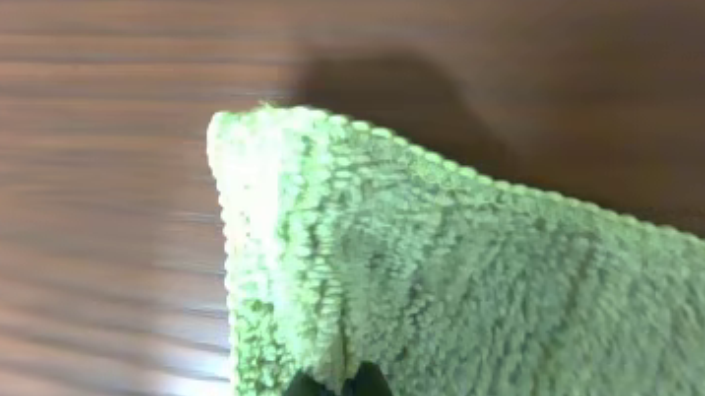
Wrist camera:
Find the difference in distance from the camera, the point at (209,361) versus the point at (646,156). A rough figure will do. Tell me briefly.
Estimated 2 cm.
Estimate depth: the point at (394,182). A rough figure will do. Tell me briefly.
Approximately 10 cm.
Based on this photo, what's the distance between the point at (394,182) and the green cloth @ (599,361)? A rough figure will do. Tell me briefly.
About 4 cm apart.
Verify: the point at (67,389) has smaller depth from the camera than the green cloth @ (599,361). Write 1 for yes and 0 for no.
0
How much distance lies between the point at (65,46) and the point at (428,170), point to point? A rough figure will do. Tell me briefly.
The distance is about 7 cm.
How far does the point at (546,4) lie from the point of view of this shot? A rough figure will do. Tell me briefly.
Looks like 10 cm.
